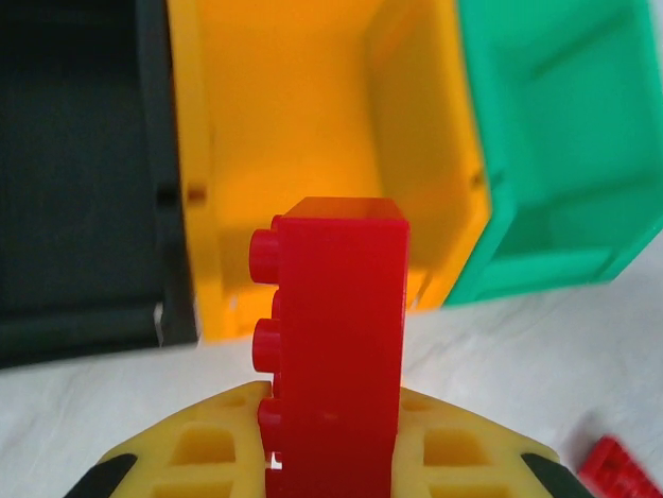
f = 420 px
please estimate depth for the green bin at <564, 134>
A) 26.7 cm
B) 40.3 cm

A) 26.7 cm

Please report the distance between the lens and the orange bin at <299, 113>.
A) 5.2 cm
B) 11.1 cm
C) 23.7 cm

C) 23.7 cm

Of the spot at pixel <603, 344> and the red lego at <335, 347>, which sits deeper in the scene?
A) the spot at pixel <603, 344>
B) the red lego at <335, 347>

A) the spot at pixel <603, 344>

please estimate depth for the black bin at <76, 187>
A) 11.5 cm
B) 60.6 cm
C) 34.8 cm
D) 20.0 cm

D) 20.0 cm

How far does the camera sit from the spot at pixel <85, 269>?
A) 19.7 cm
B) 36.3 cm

A) 19.7 cm

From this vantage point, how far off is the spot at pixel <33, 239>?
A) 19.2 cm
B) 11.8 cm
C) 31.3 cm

A) 19.2 cm

